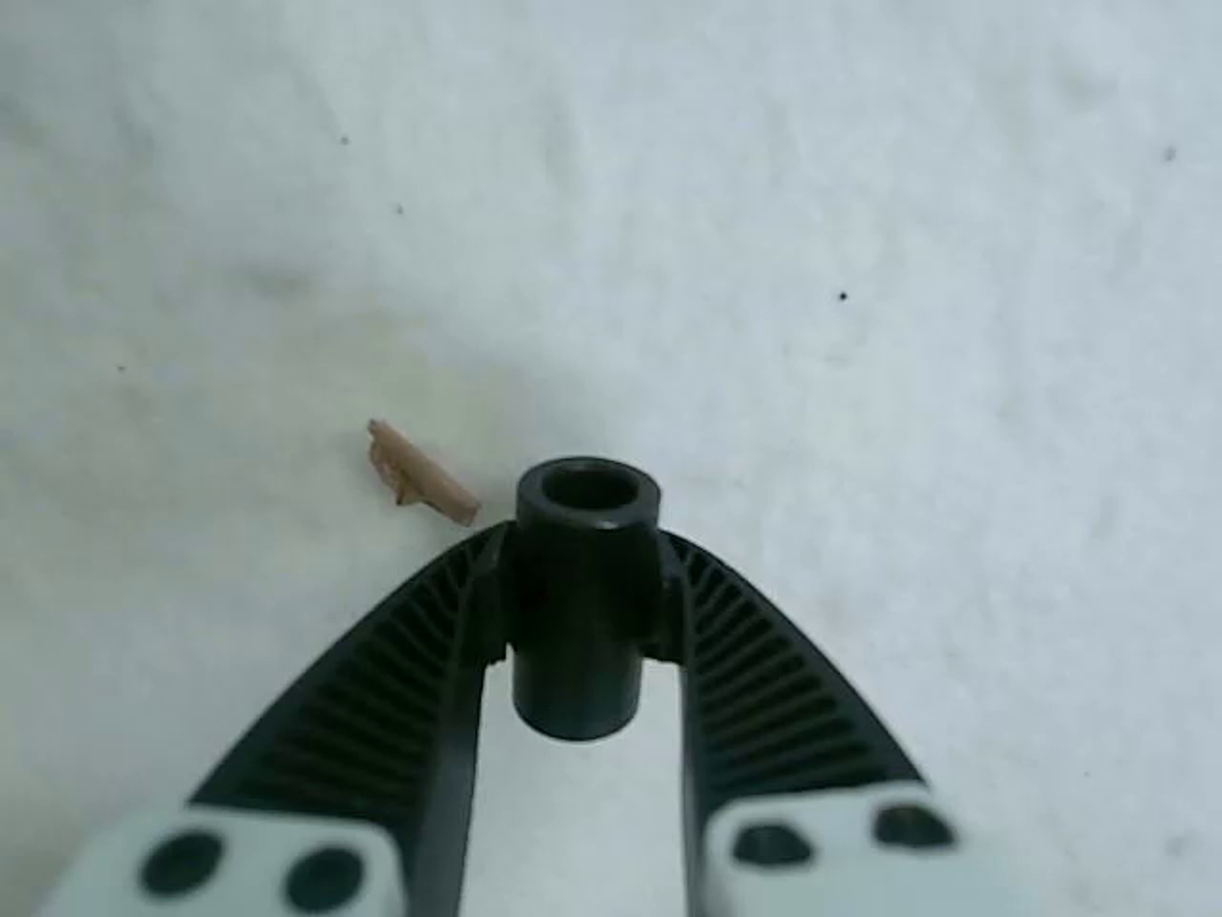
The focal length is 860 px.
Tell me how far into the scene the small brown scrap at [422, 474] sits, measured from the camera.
The depth is 13.9 centimetres.
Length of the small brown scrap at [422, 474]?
It measures roughly 2.1 centimetres.
